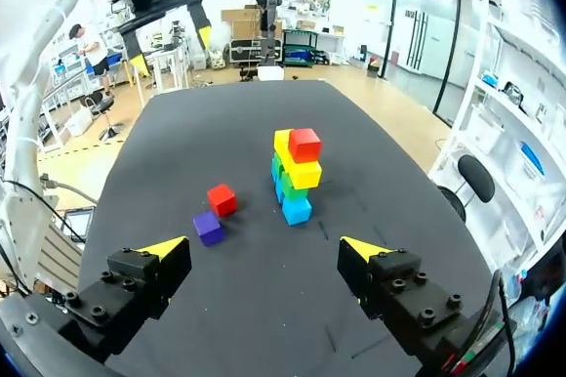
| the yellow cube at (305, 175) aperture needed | 4 cm. |
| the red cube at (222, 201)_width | 3 cm. |
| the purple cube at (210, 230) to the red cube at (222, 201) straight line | 5 cm. |
